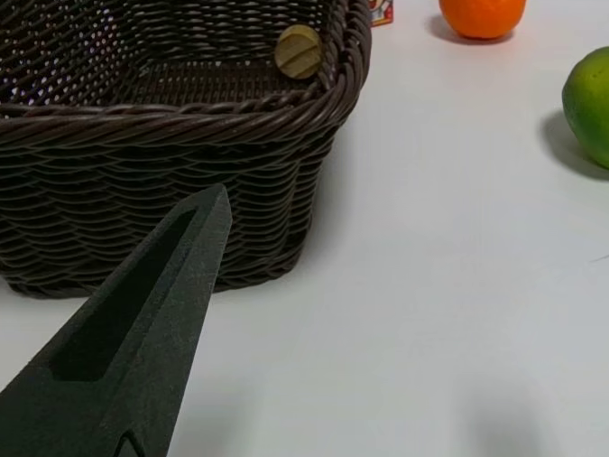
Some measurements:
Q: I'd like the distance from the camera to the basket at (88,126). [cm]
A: I'd say 22.1 centimeters.
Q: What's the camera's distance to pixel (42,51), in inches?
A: About 15.1 inches from the camera.
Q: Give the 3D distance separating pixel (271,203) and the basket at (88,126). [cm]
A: I get 7.5 centimeters.
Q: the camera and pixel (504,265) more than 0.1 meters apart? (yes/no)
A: Yes.
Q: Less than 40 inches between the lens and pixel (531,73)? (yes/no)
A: Yes.
